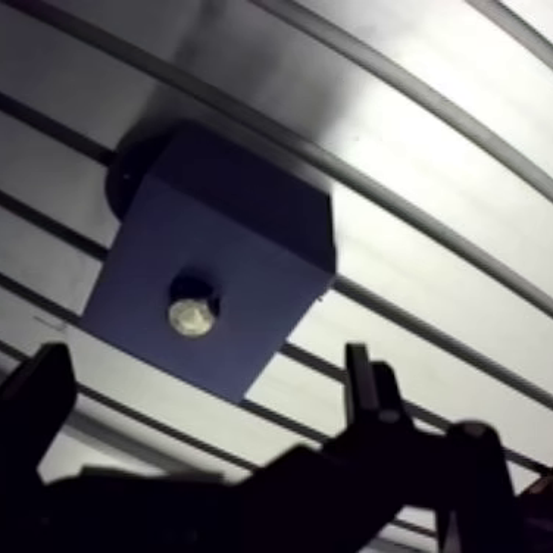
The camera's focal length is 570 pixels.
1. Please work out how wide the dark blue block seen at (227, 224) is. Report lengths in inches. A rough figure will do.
3
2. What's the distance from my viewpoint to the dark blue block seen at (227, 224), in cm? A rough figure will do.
19
